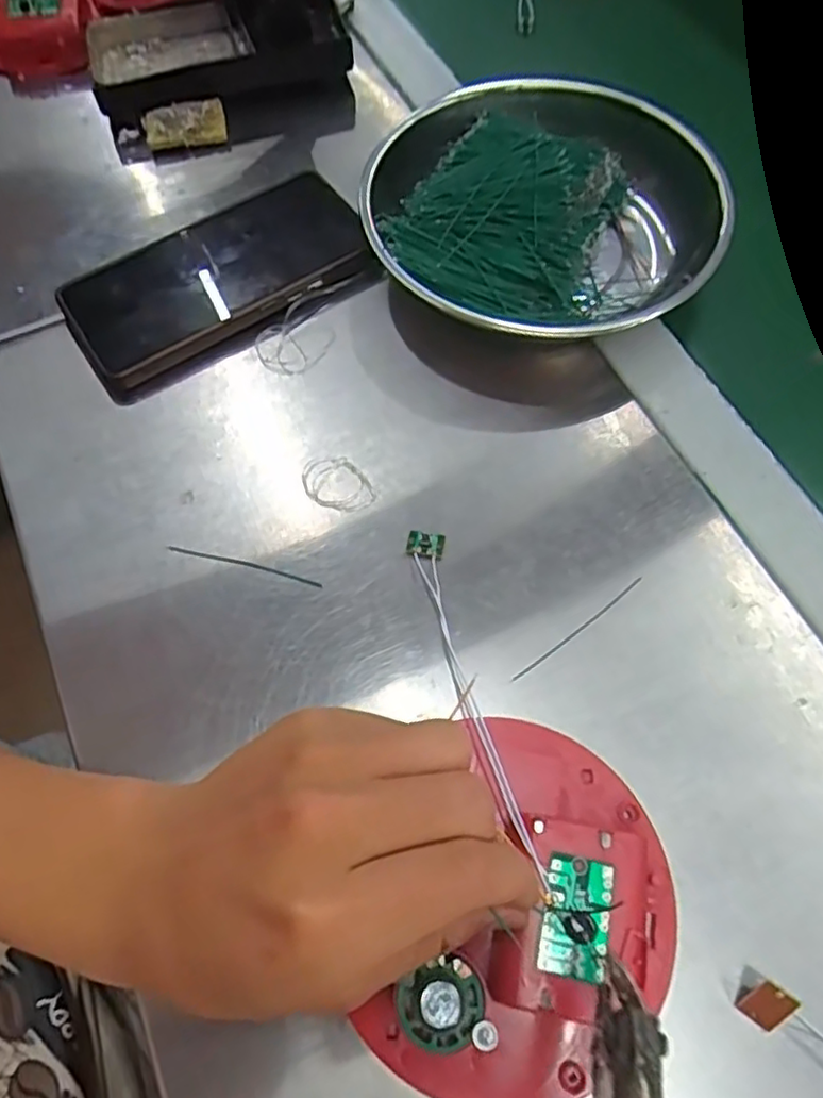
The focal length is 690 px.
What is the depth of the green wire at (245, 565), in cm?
30.9
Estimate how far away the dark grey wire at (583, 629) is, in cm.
29.4
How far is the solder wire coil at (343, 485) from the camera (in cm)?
32.6
